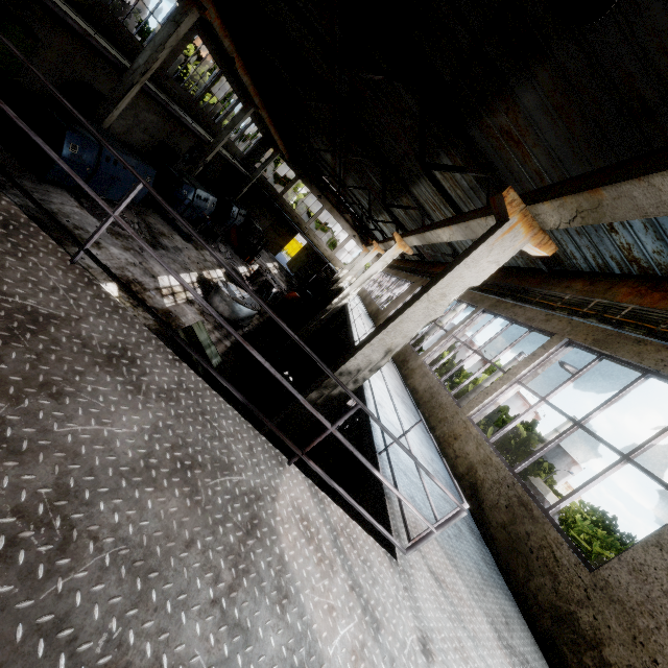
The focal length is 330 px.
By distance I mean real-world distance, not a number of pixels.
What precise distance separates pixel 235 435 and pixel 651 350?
653 centimetres

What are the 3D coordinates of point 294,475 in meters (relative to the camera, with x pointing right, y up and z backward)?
(-0.26, -0.96, -2.26)

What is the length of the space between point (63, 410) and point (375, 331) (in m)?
4.86

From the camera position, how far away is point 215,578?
1.32 metres

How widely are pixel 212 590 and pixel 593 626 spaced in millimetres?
4256

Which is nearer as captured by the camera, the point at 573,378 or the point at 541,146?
the point at 573,378

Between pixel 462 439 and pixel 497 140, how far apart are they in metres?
6.65

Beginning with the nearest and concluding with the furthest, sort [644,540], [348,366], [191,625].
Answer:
[191,625], [644,540], [348,366]

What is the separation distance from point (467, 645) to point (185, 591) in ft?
7.85

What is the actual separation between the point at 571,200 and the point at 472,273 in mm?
1536

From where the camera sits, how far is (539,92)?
5.70 metres

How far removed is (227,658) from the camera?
45.3 inches

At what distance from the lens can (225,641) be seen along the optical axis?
119 centimetres

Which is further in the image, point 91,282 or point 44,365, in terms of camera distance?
point 91,282

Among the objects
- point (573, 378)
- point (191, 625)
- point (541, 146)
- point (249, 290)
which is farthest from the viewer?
point (541, 146)

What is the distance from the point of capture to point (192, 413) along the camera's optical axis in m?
1.89

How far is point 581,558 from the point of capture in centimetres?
396

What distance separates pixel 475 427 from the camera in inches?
275

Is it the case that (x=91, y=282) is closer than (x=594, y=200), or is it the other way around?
(x=91, y=282)

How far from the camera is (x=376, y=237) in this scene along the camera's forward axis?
35781mm

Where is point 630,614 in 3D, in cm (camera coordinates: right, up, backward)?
(291, -275, -327)

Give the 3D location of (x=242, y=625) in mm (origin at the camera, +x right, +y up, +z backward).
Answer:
(-347, -1110, -1271)

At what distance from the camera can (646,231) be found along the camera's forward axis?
5895 mm
